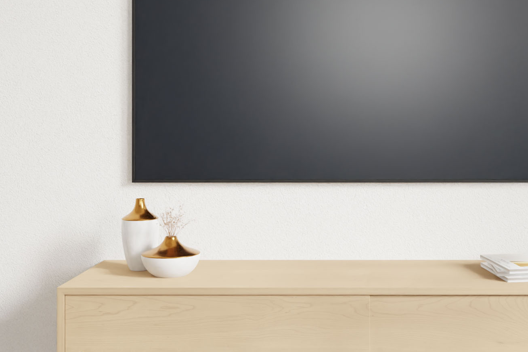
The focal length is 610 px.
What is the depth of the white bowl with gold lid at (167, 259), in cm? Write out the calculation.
Edge pixels: (141, 257), (199, 257)
Actual size ~ 16.9 cm
Size in the image = 199 - 141 = 58 px
Depth = focal length * actual size / size in the image = 610 * 16.9 / 58 = 177.7 cm
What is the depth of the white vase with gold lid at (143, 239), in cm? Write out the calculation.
Edge pixels: (139, 198), (139, 271)
Actual size ~ 22.0 cm
Size in the image = 271 - 198 = 73 px
Depth = focal length * actual size / size in the image = 610 * 22.0 / 73 = 183.8 cm
